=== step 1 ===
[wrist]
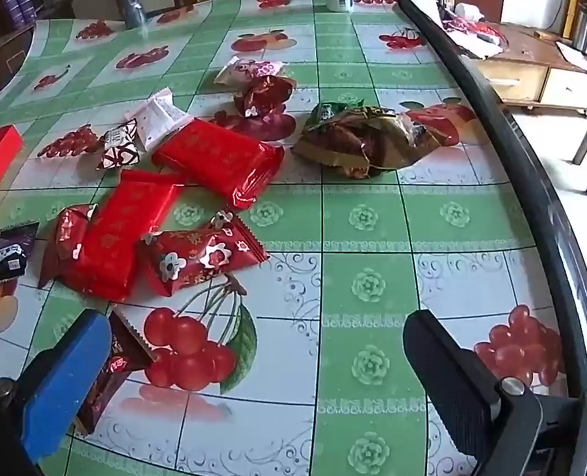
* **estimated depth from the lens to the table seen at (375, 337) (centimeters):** 18.7
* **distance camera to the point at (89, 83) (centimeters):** 41.5
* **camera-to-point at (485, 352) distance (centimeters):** 17.4
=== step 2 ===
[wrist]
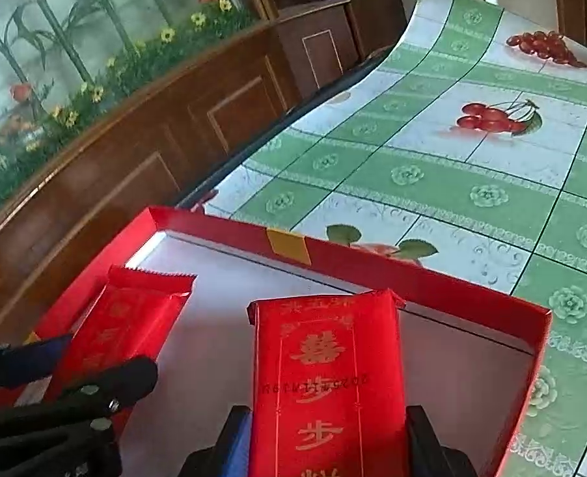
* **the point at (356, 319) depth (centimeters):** 12.2
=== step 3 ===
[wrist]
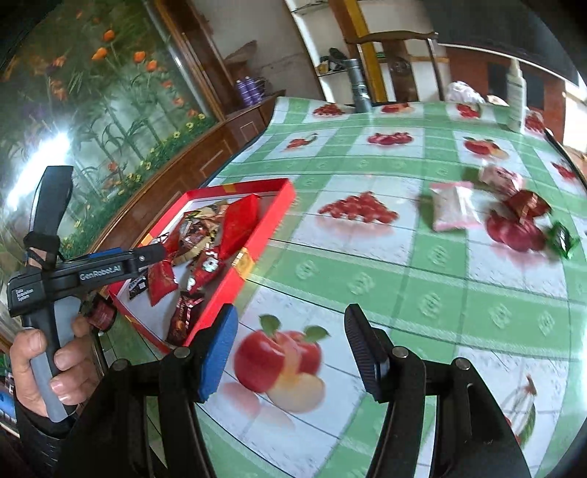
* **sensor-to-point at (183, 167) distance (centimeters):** 108.0
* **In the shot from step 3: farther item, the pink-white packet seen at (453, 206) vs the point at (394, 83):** point at (394, 83)
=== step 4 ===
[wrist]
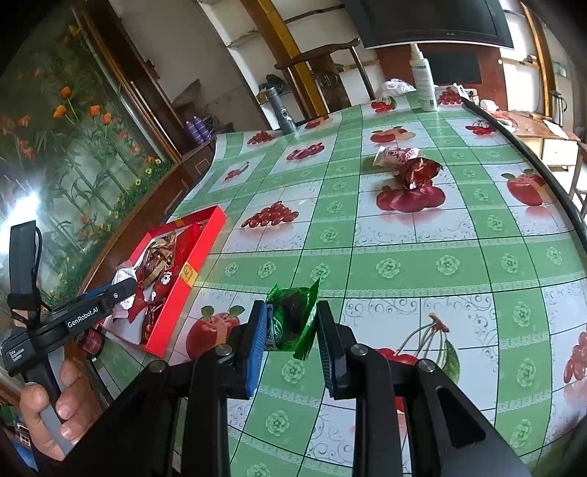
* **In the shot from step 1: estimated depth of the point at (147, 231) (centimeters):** 22.8
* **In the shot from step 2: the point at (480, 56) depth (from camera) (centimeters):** 38.1
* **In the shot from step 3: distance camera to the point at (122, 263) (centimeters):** 13.5
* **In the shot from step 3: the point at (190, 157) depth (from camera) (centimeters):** 110.6
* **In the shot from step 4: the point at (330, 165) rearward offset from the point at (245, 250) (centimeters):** 6.7
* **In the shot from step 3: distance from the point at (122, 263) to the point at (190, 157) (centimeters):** 118.4
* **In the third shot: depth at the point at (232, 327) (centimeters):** 10.8
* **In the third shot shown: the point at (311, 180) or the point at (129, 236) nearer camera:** point at (311, 180)
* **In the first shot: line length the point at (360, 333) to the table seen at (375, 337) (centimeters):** 0.9
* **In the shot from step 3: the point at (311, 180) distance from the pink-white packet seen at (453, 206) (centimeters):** 21.0
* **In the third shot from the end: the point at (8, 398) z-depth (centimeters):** 19.1
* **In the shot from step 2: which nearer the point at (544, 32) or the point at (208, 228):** point at (208, 228)
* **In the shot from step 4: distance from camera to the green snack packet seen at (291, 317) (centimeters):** 11.2
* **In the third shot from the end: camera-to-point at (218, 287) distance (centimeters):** 22.0
